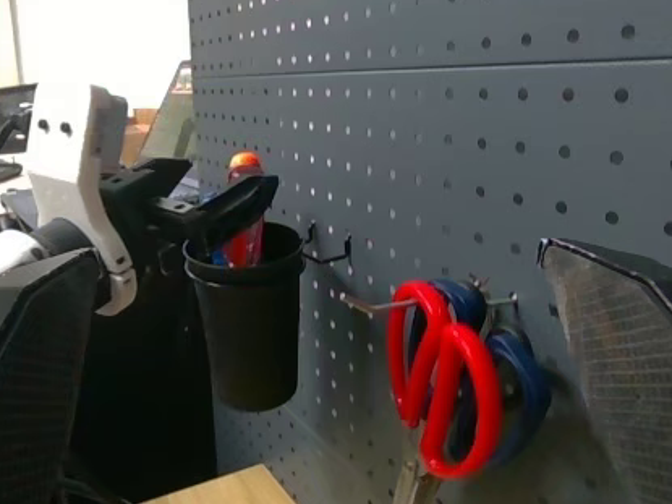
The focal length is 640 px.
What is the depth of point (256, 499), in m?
0.581
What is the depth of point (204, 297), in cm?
41.9
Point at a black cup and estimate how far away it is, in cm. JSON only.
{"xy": [248, 302], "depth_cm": 40.7}
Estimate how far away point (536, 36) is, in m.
0.260
